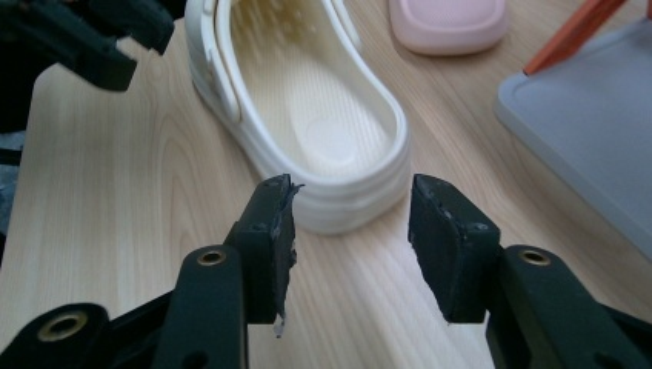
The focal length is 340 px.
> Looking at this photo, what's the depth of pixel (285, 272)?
Roughly 8.1 centimetres.
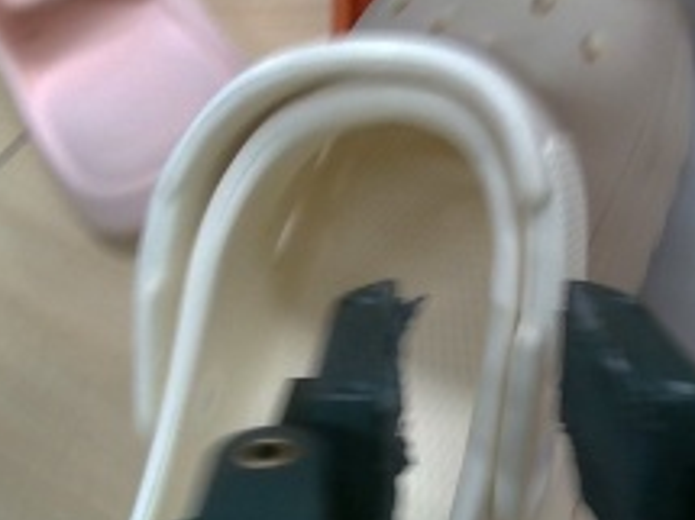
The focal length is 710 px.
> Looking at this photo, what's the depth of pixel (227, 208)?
Roughly 17.5 centimetres.
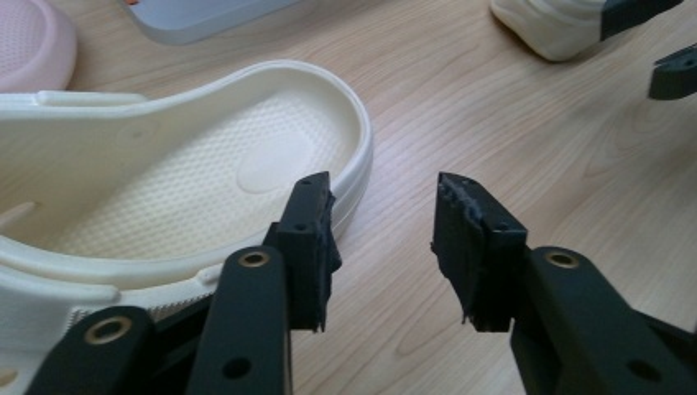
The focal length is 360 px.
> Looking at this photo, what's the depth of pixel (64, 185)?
Roughly 13.4 centimetres.
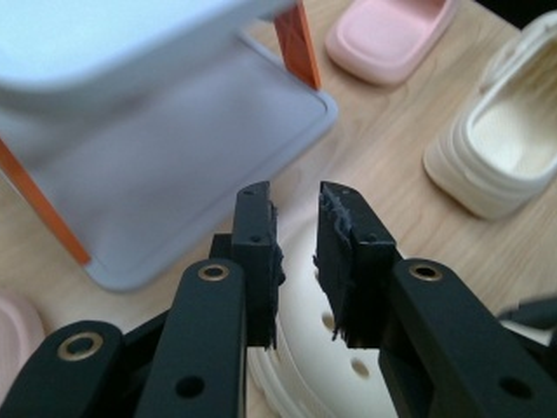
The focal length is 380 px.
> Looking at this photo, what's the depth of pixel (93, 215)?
Roughly 24.2 centimetres.
